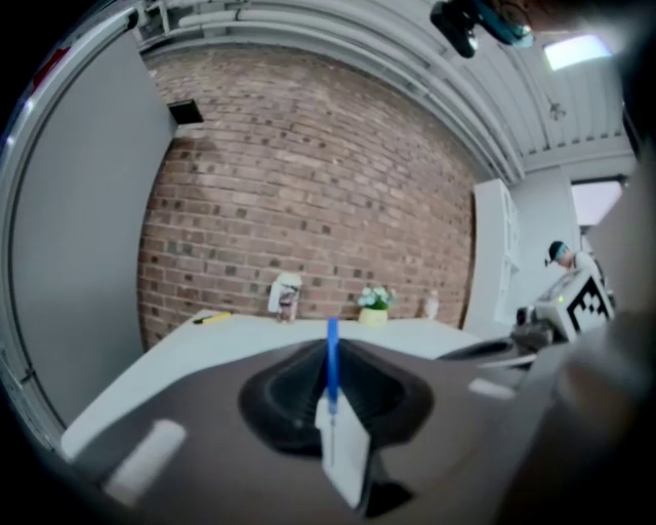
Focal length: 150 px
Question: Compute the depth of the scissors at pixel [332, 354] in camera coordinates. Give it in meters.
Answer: The depth is 0.10 m.

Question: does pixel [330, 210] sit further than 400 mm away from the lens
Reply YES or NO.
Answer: YES

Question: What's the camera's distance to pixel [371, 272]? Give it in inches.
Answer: About 29 in from the camera.

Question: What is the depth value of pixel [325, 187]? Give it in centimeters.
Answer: Around 65 cm.

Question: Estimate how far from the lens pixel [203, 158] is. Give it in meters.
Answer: Around 0.47 m.

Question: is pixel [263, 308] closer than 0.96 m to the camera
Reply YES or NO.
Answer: YES

